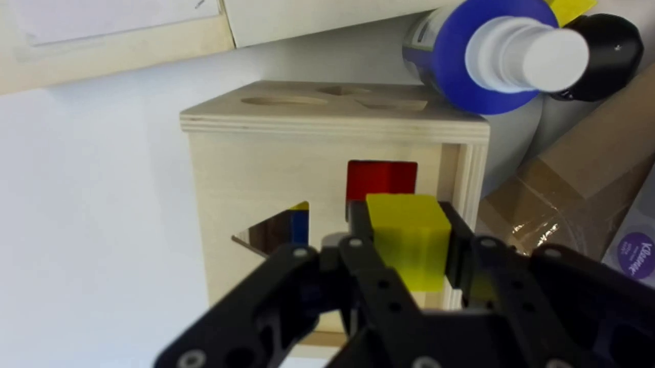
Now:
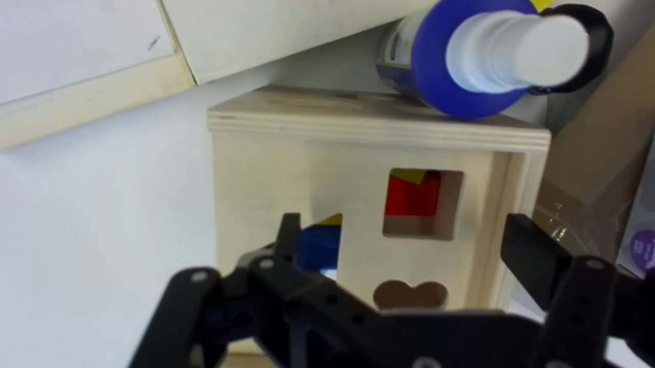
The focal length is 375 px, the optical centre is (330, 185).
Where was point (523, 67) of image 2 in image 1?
[530, 72]
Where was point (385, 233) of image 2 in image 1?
moved
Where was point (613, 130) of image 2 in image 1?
[622, 137]
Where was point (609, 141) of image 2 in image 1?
[616, 147]
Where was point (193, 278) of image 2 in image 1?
on the gripper
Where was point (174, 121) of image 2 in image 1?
[209, 79]
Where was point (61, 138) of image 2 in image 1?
[104, 82]
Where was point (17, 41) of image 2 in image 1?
out of view
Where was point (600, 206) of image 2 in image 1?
[596, 208]
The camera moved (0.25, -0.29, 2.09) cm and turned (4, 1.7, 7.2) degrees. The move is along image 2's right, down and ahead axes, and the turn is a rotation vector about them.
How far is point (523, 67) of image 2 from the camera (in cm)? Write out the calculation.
In image 1: (530, 72)
Lens distortion: small
With the camera's turn undone = (530, 72) rotated by (-4, -1.7, -7.2) degrees = (499, 79)
Shift in x = 499 - 523 = -24 px
Pixels from centre = 499 - 330 = 169 px
Depth = (focal length × move right - pixels from centre × move ahead) / shift = (375 × 0.25 - 169 × 2.09) / (-24) = (93.75 - 353.21) / (-24) = -259.46 / (-24) = 10.8 cm
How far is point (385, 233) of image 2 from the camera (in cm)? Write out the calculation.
In image 1: it moved, so can't triangulate
Depth ≈ 17.6 cm
